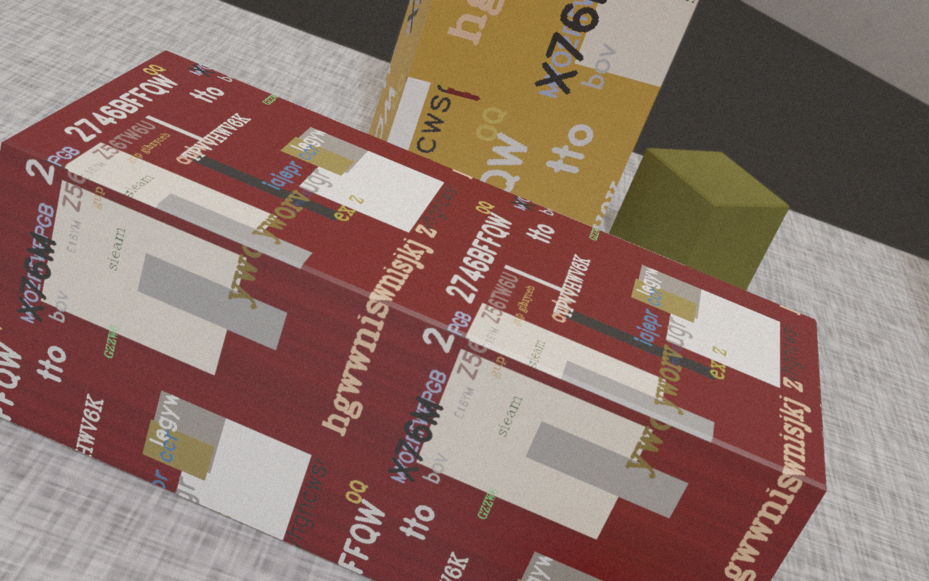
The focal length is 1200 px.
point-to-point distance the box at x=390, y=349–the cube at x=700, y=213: 22.2cm
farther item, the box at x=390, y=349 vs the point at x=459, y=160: the point at x=459, y=160
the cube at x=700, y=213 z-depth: 44.5cm
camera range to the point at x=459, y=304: 25.7cm
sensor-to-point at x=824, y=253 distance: 55.0cm
